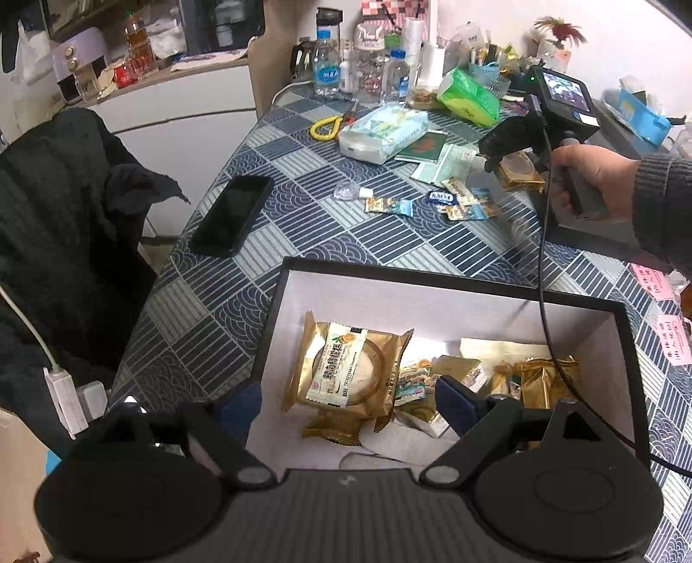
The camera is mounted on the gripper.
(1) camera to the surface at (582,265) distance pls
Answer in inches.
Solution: It's 15.5 inches away.
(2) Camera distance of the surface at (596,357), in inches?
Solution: That's 10.0 inches.
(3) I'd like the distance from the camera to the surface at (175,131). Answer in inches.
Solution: Depth: 31.9 inches.
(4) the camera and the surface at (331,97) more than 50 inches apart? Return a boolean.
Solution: false
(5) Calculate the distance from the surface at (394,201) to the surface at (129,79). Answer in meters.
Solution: ~0.973 meters
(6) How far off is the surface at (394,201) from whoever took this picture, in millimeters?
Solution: Depth: 436 millimeters.
